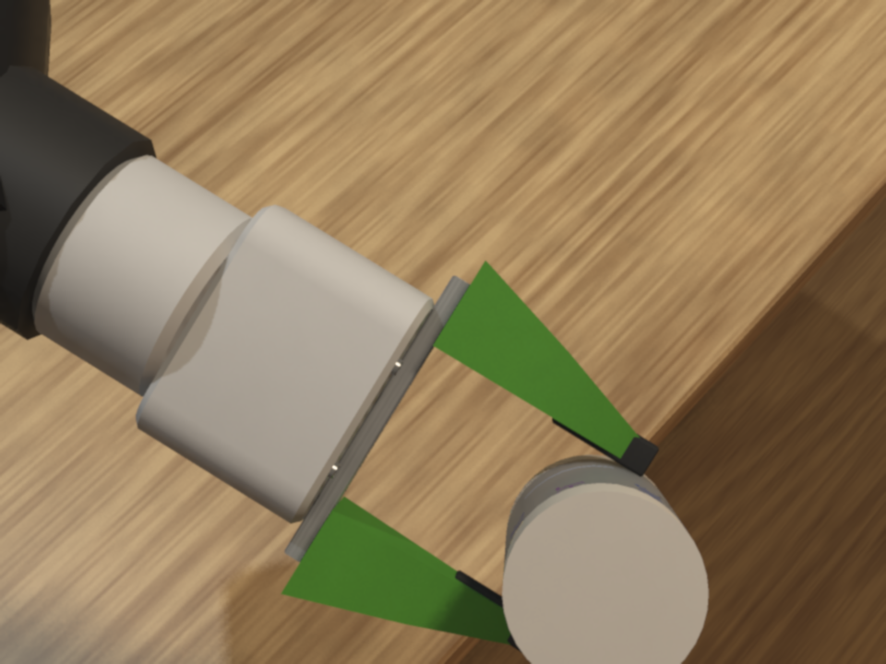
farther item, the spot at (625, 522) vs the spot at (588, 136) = spot at (588, 136)
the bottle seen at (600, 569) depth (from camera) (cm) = 36.0
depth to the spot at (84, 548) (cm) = 68.2
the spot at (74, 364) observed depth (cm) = 73.2
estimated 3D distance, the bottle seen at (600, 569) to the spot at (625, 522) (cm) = 1.3
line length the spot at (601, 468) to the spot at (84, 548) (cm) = 35.5
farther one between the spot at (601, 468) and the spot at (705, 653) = spot at (705, 653)
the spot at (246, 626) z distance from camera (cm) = 66.2
